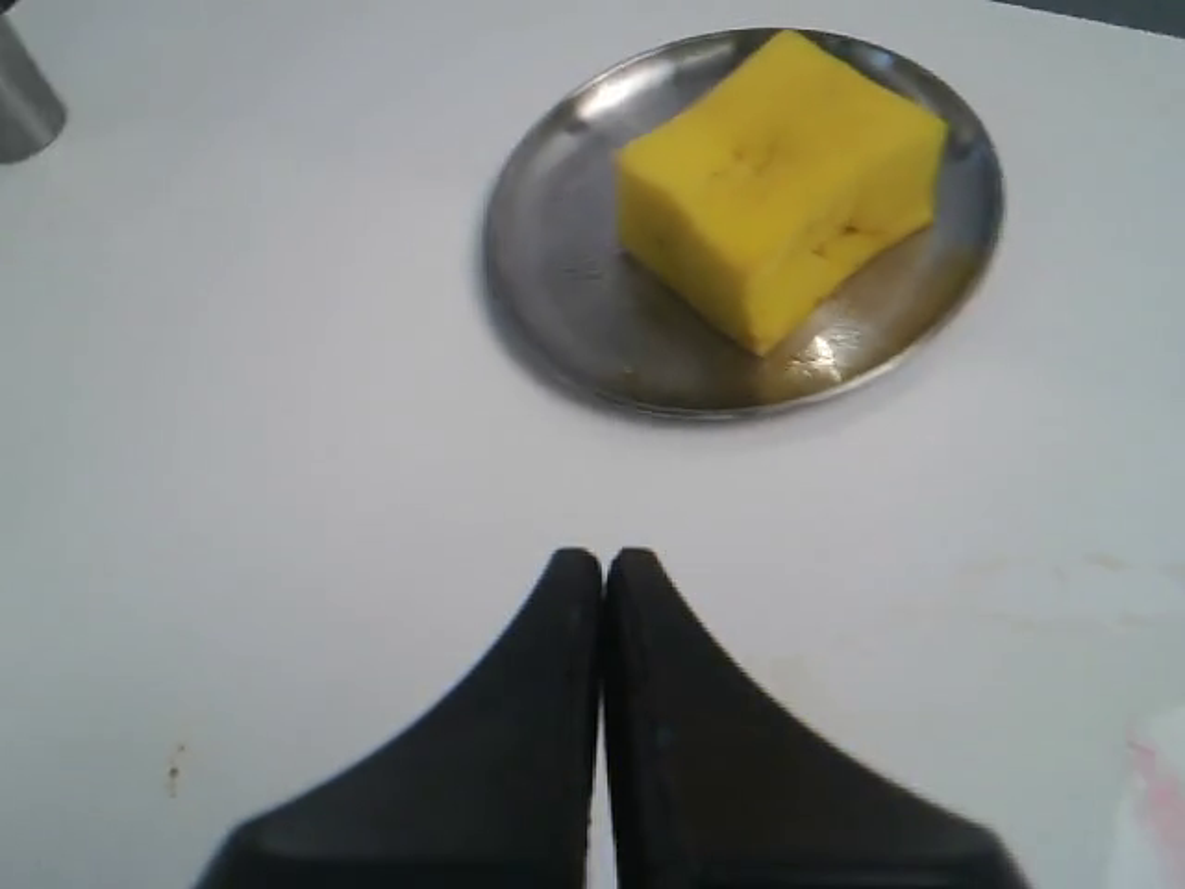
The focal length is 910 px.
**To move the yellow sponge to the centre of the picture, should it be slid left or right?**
left

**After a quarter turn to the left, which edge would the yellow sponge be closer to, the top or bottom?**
top

